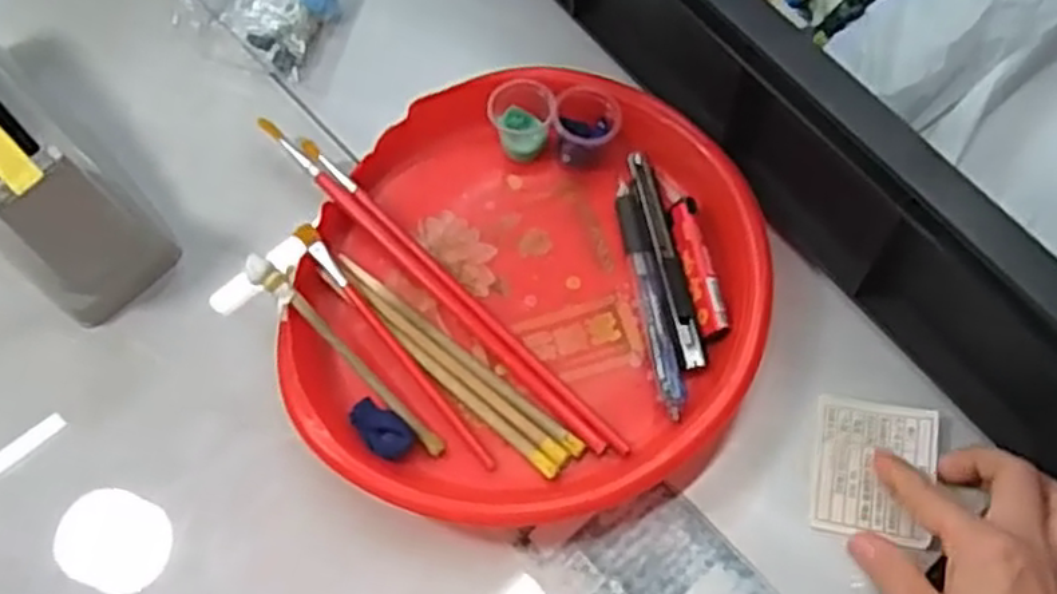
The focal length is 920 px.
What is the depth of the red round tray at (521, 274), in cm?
48.3
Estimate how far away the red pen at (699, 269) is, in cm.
48.5
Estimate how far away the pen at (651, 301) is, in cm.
47.9
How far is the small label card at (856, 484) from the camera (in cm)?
44.4
